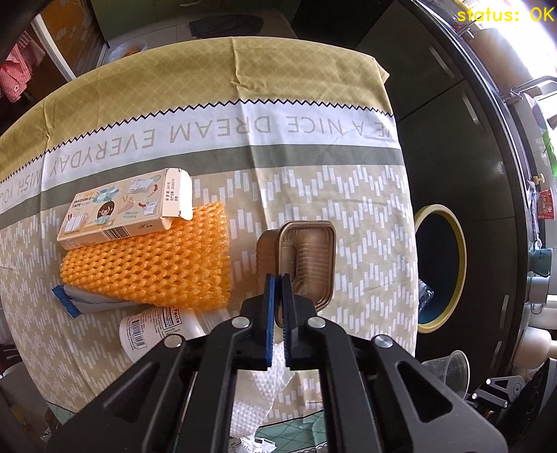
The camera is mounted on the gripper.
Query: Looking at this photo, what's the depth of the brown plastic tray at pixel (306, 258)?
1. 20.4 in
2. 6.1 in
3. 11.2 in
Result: 2. 6.1 in
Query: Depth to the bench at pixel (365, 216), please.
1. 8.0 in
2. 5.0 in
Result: 1. 8.0 in
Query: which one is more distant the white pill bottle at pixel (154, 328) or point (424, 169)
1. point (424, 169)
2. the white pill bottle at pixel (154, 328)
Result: 1. point (424, 169)
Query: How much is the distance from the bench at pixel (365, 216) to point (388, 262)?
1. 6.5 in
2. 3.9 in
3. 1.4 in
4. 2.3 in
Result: 4. 2.3 in
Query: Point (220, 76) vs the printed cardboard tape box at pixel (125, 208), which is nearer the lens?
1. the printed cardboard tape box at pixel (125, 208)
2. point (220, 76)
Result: 1. the printed cardboard tape box at pixel (125, 208)
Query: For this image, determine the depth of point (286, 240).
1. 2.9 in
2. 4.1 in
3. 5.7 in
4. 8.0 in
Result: 3. 5.7 in
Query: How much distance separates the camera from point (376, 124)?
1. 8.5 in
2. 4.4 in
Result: 1. 8.5 in
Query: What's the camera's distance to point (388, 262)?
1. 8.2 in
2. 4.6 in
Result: 1. 8.2 in
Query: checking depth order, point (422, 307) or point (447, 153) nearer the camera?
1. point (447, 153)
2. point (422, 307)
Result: 2. point (422, 307)
